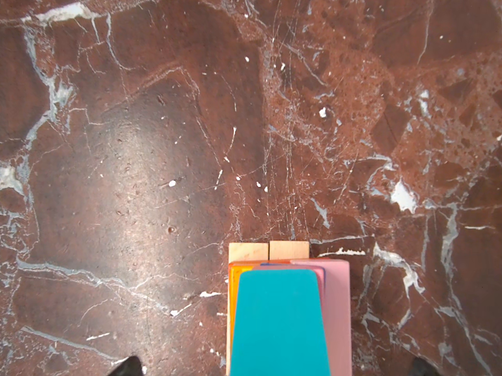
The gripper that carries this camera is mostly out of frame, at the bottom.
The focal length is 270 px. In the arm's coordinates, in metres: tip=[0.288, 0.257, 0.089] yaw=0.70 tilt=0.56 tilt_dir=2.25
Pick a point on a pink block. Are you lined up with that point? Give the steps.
Pink block: at (337, 308)
Where the gripper would land: (267, 309)
Gap right in the picture ≈ 0.035 m
Gap up in the picture ≈ 0.011 m
Picture right, in the arm's axes = (cos(yaw), sin(yaw)) = (cos(0.70), sin(0.70)) = (0.765, 0.644)
Picture up, in the arm's axes = (-sin(yaw), cos(yaw)) = (-0.644, 0.765)
Move = gap right × picture right + gap up × picture up = 0.035 × (0.765, 0.644) + 0.011 × (-0.644, 0.765) = (0.020, 0.031) m
New position = tip + move = (0.288, 0.257) + (0.020, 0.031) = (0.308, 0.288) m
Length of the move = √(0.020² + 0.031²) = 0.037 m
Lined up (within 0.02 m)? 0.037 ≥ 0.02, so no
